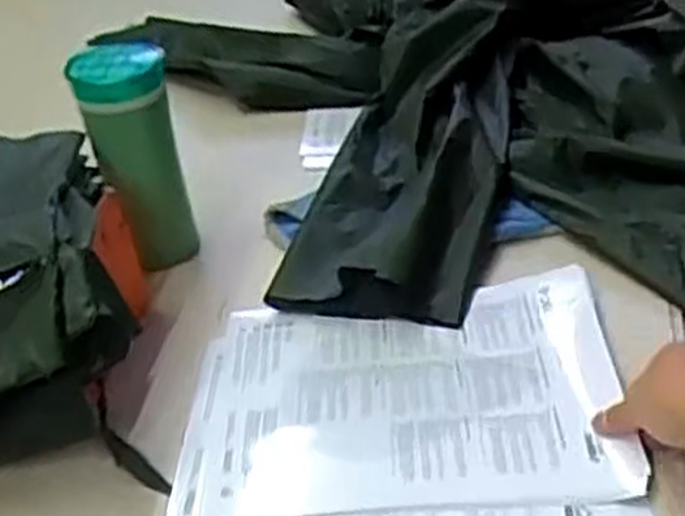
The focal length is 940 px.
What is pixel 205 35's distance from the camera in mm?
1145

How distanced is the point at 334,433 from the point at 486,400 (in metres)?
0.11

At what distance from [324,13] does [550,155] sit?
1.408 feet

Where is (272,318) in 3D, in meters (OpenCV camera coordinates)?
(-0.056, 0.049, 0.761)

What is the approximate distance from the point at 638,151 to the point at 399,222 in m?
0.26

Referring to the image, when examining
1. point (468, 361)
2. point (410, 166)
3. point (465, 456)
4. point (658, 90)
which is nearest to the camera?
point (465, 456)

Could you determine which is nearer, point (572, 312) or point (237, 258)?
point (572, 312)

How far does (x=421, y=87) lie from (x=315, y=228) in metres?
0.21

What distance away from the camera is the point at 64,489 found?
0.64 meters

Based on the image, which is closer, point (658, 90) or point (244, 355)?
point (244, 355)

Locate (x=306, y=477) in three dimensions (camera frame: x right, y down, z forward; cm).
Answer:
(-2.3, 14.4, 62.1)

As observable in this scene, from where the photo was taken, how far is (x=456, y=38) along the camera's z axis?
1.03m

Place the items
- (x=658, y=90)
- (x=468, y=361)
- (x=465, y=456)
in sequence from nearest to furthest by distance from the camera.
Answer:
(x=465, y=456) < (x=468, y=361) < (x=658, y=90)

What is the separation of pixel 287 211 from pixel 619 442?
374mm

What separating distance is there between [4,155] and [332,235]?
0.926ft

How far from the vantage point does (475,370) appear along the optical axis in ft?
2.25

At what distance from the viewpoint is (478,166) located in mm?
834

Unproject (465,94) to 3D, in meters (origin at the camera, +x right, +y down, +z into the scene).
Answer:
(0.119, -0.158, 0.901)

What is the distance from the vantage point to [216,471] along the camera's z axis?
635 mm

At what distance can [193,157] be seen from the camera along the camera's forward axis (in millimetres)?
1040

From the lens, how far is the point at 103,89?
0.73 meters

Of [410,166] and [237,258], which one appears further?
[237,258]

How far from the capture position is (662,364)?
0.59 metres
